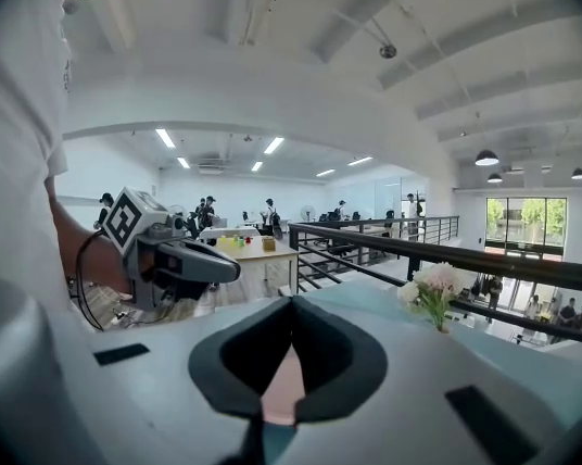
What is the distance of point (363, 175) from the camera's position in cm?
543.1

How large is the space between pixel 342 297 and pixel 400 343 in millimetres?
353

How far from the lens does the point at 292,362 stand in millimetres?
390

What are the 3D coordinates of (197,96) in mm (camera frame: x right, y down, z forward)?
(-1037, -1461, 1290)

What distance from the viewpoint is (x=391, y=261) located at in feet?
10.83

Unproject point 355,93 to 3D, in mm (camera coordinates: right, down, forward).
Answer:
(1145, -2410, 2187)

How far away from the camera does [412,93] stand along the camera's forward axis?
7.438ft

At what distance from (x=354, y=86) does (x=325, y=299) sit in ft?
11.02

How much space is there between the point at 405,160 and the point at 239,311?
409.9 cm

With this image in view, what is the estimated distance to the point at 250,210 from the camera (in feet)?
20.32

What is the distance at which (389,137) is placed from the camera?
8.754ft

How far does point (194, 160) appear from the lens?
5146 millimetres

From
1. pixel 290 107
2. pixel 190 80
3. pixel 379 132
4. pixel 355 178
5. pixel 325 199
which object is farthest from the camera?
pixel 325 199

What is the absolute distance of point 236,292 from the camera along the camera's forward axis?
88.91 inches

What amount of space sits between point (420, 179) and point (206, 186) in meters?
7.34

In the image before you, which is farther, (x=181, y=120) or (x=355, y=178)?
(x=355, y=178)

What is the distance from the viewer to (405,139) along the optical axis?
2.91 metres

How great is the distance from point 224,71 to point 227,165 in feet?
15.31

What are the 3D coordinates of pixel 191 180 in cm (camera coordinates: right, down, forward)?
(-371.3, -186.4, 537.1)

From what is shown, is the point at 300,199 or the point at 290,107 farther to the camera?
the point at 300,199

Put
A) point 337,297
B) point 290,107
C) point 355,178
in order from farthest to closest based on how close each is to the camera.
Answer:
point 355,178, point 290,107, point 337,297

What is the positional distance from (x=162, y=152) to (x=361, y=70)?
19.421ft
